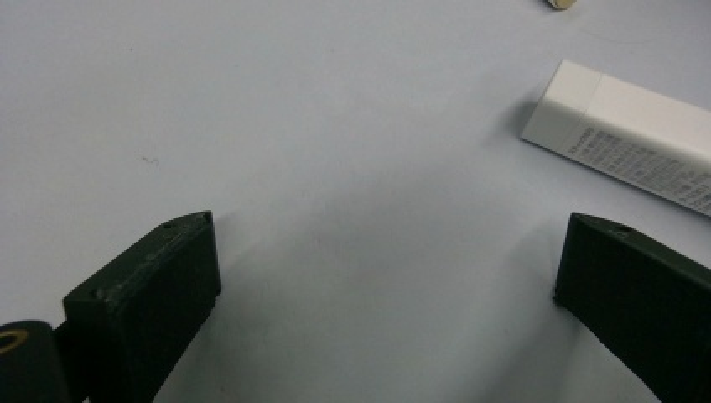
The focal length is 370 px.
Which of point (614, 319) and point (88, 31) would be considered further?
point (88, 31)

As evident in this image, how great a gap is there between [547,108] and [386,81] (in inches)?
2.14

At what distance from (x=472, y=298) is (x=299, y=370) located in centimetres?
4.9

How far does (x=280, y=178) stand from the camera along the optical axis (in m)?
0.115

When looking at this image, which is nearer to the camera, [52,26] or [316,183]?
[316,183]

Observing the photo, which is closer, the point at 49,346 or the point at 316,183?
the point at 49,346

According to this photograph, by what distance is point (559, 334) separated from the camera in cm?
9.4

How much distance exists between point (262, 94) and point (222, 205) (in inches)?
1.72

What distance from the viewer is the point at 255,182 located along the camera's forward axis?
0.114m

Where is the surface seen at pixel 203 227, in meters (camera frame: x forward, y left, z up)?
(0.080, 0.033, -0.006)

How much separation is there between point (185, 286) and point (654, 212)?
0.129 metres

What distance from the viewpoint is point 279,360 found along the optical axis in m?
0.092

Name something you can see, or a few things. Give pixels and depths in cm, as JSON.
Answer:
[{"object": "white eraser", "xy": [626, 140], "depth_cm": 9.8}]

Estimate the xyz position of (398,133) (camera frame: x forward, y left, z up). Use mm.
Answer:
(121, -14, 23)

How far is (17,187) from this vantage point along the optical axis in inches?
4.53

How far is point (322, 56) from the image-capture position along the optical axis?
137 millimetres

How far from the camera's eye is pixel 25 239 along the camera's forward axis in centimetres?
10.7

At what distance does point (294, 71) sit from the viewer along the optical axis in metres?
0.134
